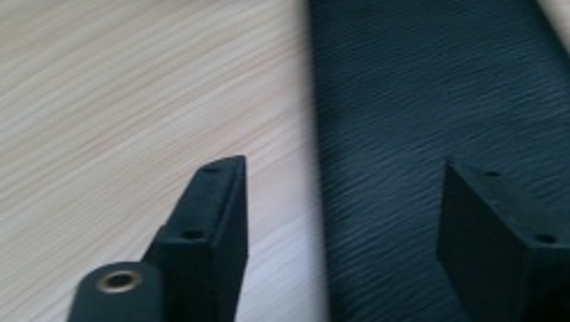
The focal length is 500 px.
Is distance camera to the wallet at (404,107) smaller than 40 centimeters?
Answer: yes
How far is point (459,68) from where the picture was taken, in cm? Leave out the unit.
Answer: 18.4
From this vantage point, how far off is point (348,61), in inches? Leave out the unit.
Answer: 7.6
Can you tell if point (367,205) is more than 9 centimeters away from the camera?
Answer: yes
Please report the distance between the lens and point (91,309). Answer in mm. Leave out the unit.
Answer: 63
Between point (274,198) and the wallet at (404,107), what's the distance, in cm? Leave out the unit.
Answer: 5.6
